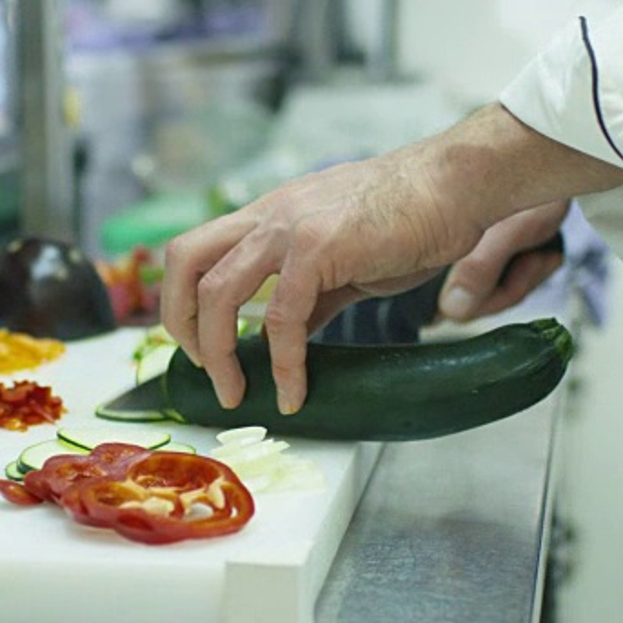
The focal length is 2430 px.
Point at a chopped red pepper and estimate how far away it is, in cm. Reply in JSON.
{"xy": [142, 493], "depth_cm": 132.0}
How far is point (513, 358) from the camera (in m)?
1.460
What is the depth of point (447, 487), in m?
1.482
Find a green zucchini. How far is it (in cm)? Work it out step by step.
Location: (385, 384)
Edge pixels: (168, 405), (563, 369)
Span in the image = sqrt((563 - 168)**2 + (405 - 369)**2) = 397 px
Actual span ~ 24.0 cm
Distance = focal length * actual span / span in the image = 2430 * 24.0 / 397 = 146.9 cm
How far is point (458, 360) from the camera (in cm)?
146.2
